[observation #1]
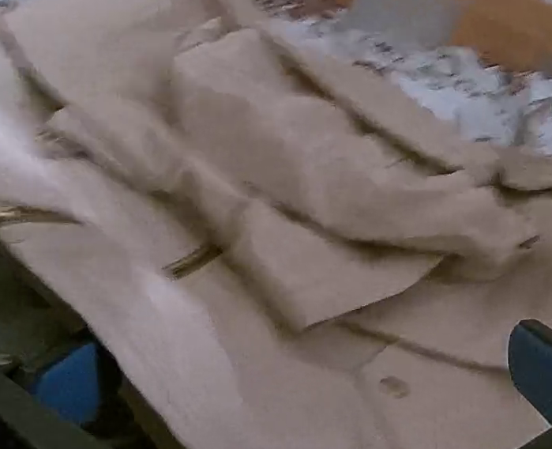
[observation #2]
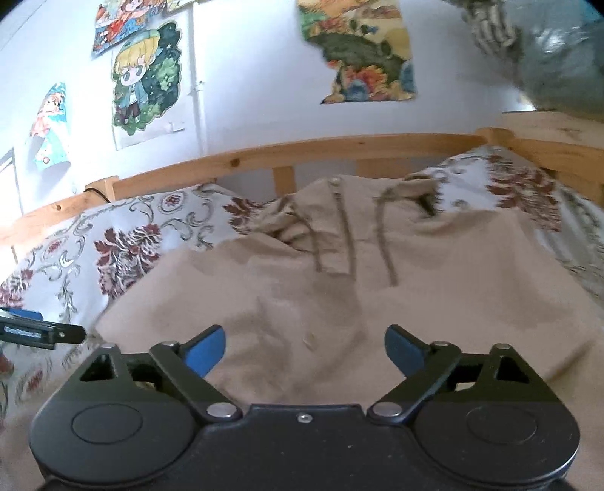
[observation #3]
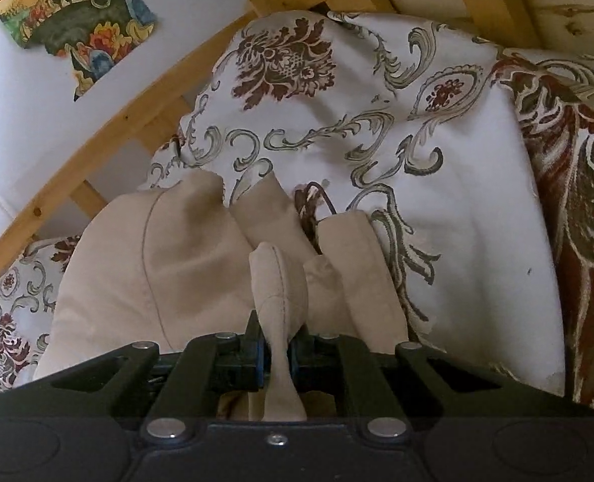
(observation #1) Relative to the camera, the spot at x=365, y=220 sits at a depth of 14.1 inches.
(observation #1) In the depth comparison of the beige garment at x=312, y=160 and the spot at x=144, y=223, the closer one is the spot at x=144, y=223.
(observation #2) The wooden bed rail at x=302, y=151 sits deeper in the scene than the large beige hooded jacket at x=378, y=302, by 10.6 inches.
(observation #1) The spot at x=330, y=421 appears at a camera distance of 9.6 inches.
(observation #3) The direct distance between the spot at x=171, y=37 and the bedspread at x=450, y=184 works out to 27.9 inches.
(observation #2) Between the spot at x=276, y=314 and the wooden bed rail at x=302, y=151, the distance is 15.7 inches.
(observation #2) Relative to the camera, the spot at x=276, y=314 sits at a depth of 13.3 inches.
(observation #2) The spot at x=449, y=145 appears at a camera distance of 21.8 inches.
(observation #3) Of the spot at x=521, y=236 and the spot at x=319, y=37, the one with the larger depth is the spot at x=319, y=37.
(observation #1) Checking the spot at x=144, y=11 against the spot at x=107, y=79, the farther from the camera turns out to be the spot at x=144, y=11.
